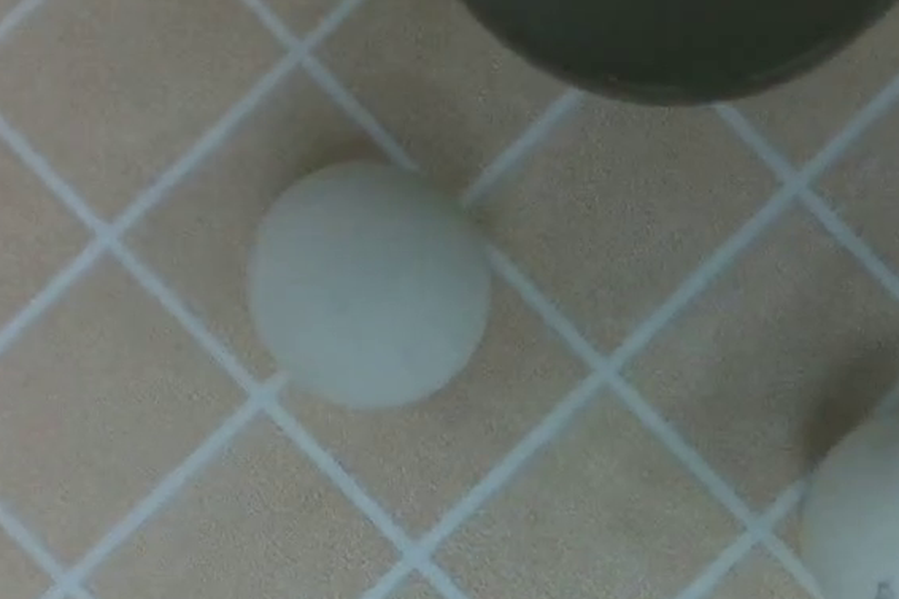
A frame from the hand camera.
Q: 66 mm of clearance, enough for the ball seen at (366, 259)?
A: yes
